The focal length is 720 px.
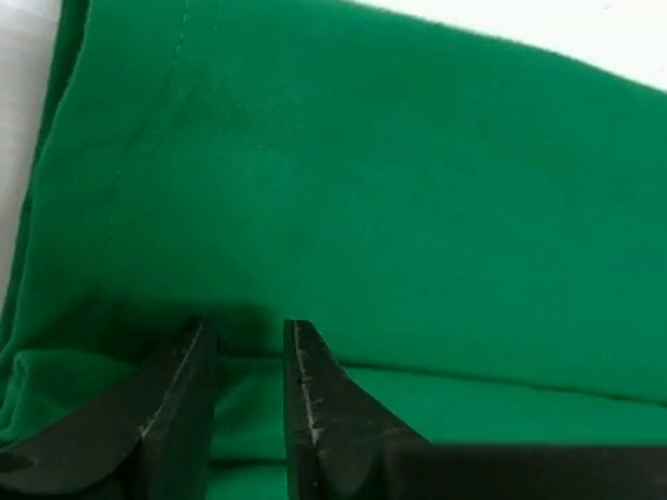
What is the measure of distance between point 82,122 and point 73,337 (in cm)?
4.4

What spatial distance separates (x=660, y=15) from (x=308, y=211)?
3.94 inches

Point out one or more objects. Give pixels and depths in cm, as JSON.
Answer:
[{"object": "green cloth", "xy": [469, 193], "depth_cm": 16.9}]

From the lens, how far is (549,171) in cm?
17.6

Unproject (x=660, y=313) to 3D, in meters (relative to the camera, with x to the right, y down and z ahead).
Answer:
(0.091, 0.018, 0.207)

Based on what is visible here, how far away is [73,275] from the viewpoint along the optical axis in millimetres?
136

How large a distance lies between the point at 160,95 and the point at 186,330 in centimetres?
4.4

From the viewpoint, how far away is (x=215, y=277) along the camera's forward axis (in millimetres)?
149

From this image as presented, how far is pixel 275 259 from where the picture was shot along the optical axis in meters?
0.153

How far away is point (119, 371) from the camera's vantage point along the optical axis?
146mm

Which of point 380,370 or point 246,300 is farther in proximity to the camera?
point 380,370

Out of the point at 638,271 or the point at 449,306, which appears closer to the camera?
the point at 449,306

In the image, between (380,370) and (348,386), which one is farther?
(380,370)

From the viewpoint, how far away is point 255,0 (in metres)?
0.134

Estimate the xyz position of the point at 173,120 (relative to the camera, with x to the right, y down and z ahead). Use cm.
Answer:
(-3.1, -2.5, 13.6)

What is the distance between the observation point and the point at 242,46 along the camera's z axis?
0.135m

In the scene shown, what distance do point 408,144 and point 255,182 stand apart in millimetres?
36

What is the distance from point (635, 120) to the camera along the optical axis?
0.182 metres
